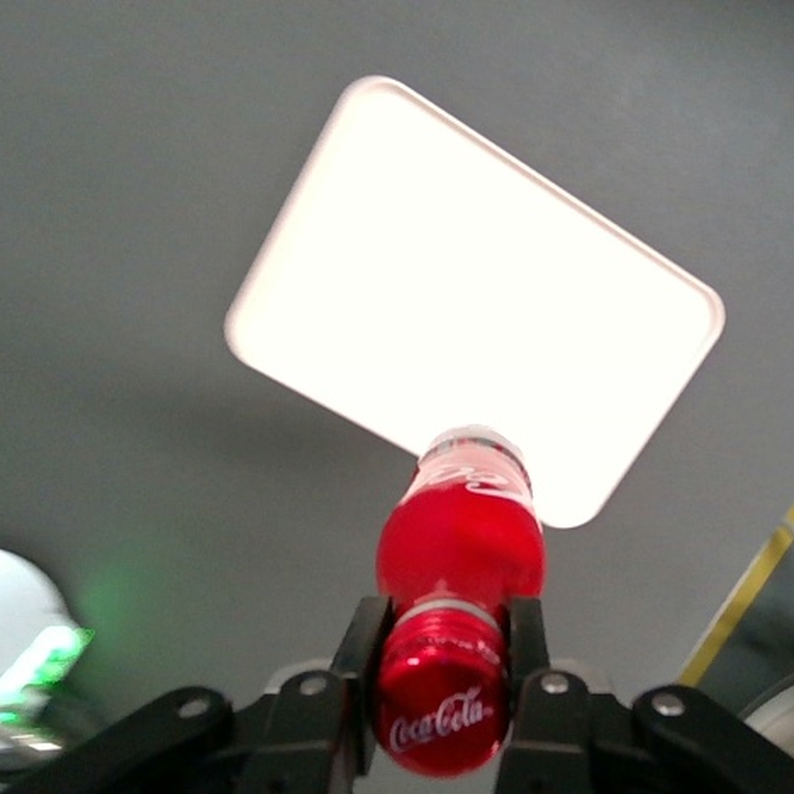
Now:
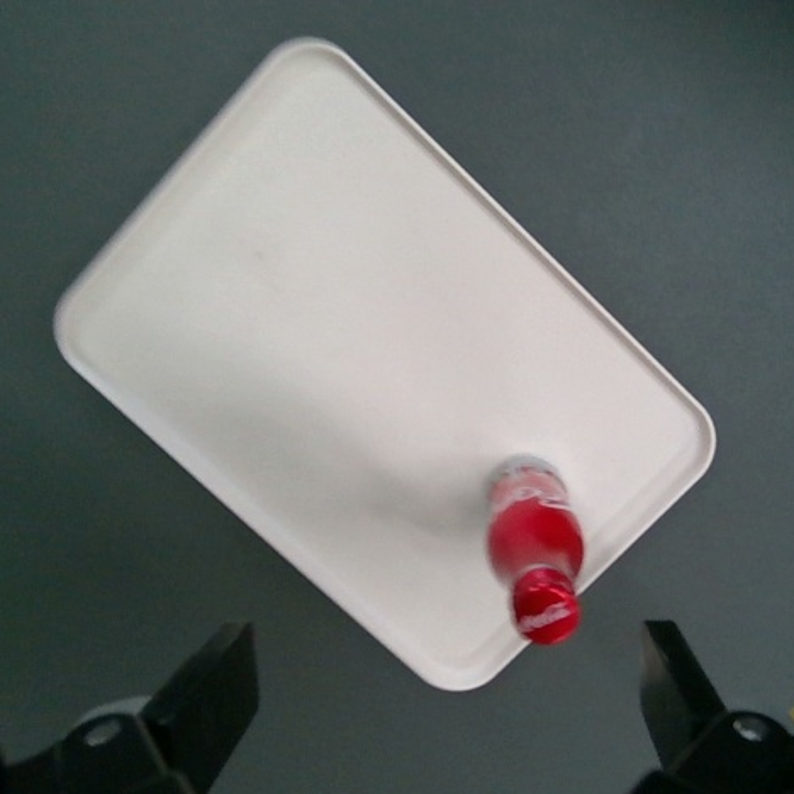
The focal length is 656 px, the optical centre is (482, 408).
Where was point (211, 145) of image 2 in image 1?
[312, 174]
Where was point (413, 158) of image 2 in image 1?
[465, 151]
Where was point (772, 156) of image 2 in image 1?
[728, 89]
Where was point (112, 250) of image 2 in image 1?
[257, 271]
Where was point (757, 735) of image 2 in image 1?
on the gripper
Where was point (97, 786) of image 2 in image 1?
on the gripper
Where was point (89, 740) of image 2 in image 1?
on the gripper
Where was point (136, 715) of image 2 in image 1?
on the gripper
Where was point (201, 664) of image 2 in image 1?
on the gripper
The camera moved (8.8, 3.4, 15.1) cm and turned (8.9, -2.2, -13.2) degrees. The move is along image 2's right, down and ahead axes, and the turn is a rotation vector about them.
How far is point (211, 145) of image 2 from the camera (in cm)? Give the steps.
In image 1: (312, 174)
Lens distortion: small
Without the rotation = (312, 174) rotated by (-8.9, 2.2, 13.2) degrees = (389, 257)
Disparity in x = 389 - 211 = 178 px
Pixels from centre = 389 - 482 = -93 px
Depth = (focal length * move right - pixels from centre * move ahead) / disparity = (656 * 8.8 - (-93) * 15.1) / 178 = (5772.8 - (-1404.3)) / 178 = 7177.1 / 178 = 40.3 cm
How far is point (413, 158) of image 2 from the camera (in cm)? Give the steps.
In image 1: (465, 151)
Lens distortion: small
Without the rotation = (465, 151) rotated by (-8.9, 2.2, 13.2) degrees = (535, 267)
Disparity in x = 535 - 413 = 122 px
Pixels from centre = 535 - 482 = 53 px
Depth = (focal length * move right - pixels from centre * move ahead) / disparity = (656 * 8.8 - 53 * 15.1) / 122 = (5772.8 - 800.3) / 122 = 4972.5 / 122 = 40.8 cm
